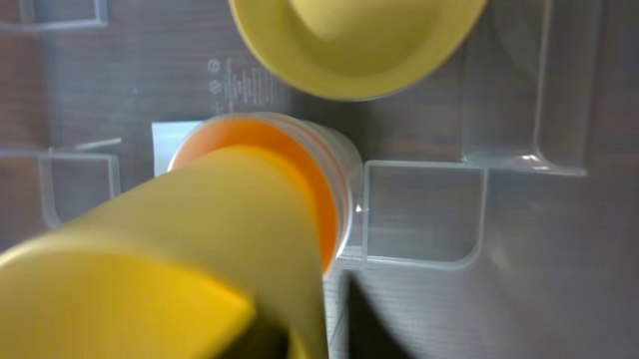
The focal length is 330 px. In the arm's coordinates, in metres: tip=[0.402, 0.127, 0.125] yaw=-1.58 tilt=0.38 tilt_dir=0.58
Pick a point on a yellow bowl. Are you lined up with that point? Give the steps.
Yellow bowl: at (349, 49)
Where the gripper would land: (359, 208)
Offset right in the image ≈ -0.005 m
Offset up in the image ≈ 0.100 m
Image right, in the arm's axes = (cos(yaw), sin(yaw)) = (cos(-1.58), sin(-1.58)) = (-0.009, -1.000)
Image up, in the arm's axes = (-sin(yaw), cos(yaw)) = (1.000, -0.009)
Move = offset right * image right + offset up * image up = -0.005 * (-0.009, -1.000) + 0.100 * (1.000, -0.009) = (0.100, 0.004) m
Target = tip + move = (0.402, 0.127) + (0.100, 0.004) = (0.502, 0.131) m
Length of the move = sqrt(0.100^2 + 0.004^2) = 0.100 m
Lined up (within 0.02 m)? 0.100 >= 0.02, so no
